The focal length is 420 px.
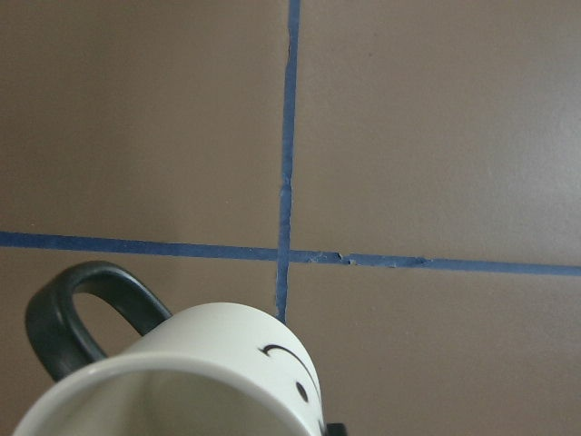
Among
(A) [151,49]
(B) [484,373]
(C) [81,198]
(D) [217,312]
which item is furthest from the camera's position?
(B) [484,373]

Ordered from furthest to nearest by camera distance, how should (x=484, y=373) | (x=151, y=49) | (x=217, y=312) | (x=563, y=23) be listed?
(x=563, y=23), (x=484, y=373), (x=151, y=49), (x=217, y=312)

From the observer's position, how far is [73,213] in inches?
11.90

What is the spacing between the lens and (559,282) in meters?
0.41

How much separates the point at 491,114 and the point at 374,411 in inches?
11.68

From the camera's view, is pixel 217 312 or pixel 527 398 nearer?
pixel 217 312

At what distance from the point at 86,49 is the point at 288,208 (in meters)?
0.19

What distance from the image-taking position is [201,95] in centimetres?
33.5

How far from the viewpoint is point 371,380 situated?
0.35 metres

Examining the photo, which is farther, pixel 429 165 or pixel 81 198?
pixel 429 165

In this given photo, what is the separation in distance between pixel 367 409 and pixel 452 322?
10.8 centimetres

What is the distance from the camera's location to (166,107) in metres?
0.33

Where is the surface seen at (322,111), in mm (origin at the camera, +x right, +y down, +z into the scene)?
(28, -93, 361)

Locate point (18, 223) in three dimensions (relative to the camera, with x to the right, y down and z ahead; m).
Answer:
(-0.189, 0.003, 0.292)

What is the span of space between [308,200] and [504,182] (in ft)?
0.66

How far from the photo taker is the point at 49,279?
29.4 cm

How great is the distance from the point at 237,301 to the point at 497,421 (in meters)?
0.27

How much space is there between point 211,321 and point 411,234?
264mm

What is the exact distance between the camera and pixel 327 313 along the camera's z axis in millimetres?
347

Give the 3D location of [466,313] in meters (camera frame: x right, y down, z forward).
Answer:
(0.159, 0.085, 0.382)

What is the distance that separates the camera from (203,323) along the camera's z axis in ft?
0.47

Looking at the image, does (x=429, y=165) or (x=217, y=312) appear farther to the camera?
(x=429, y=165)

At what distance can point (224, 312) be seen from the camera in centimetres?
16.4
